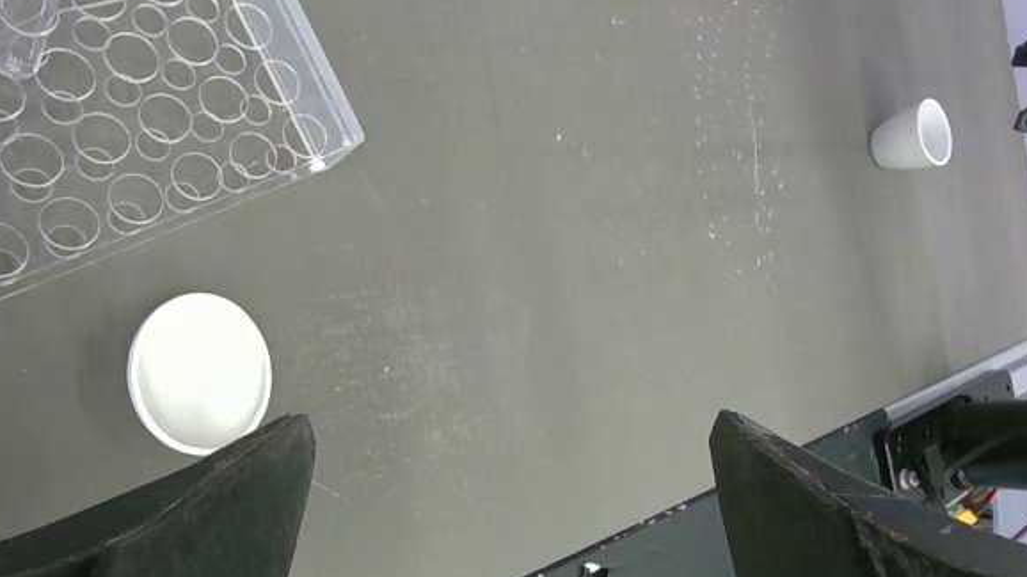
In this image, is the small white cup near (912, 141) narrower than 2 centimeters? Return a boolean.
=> false
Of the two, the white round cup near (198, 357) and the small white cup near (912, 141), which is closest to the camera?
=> the white round cup
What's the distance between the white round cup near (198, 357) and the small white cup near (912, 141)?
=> 459 millimeters
